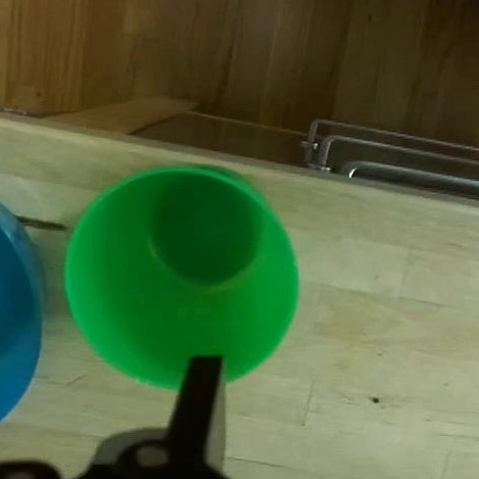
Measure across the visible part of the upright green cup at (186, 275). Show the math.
True size ≈ 7.7 cm
Edges: (65, 290), (296, 263)
Size in pixels = √((296 − 65)² + (290 − 263)²) = 233 px
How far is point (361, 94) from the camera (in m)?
1.164
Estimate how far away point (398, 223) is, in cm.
32.4
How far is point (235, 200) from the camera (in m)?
0.318
